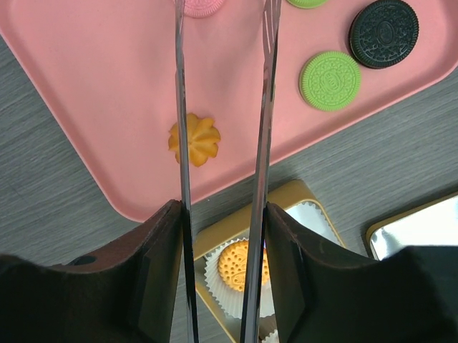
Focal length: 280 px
Operator: To centre the pink tray near (x=97, y=58) in view, should the wrist camera pan right or left?
Robot: left
Operator: Swiping on a touchscreen showing this image from the orange flower cookie near (x=232, y=257) straight over to the black cookie near (x=383, y=31), would the swipe go left or right?
Robot: right
Operator: Reading the image from right to left, which do you come to first, the orange flower cookie near (x=232, y=257) or the black cookie near (x=383, y=31)?
Robot: the black cookie
